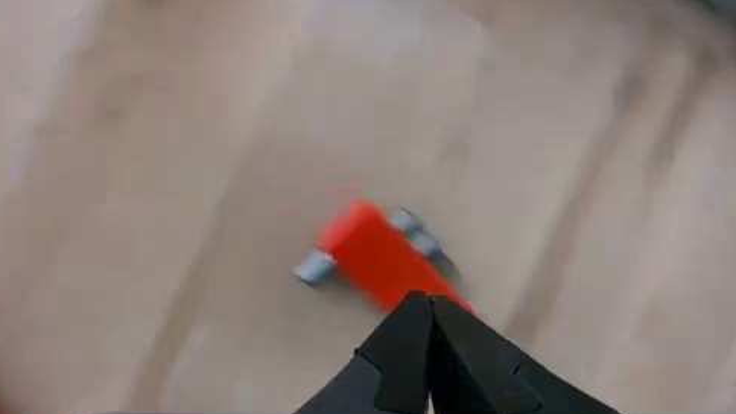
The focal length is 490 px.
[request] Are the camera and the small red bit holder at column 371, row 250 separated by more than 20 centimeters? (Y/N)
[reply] N
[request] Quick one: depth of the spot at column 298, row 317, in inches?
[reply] 5.0 inches or so.
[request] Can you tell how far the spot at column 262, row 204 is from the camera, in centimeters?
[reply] It's about 12.4 centimeters away.
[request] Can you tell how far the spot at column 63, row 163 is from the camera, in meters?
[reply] Around 0.113 meters.
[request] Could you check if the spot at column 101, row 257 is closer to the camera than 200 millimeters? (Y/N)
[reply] Y
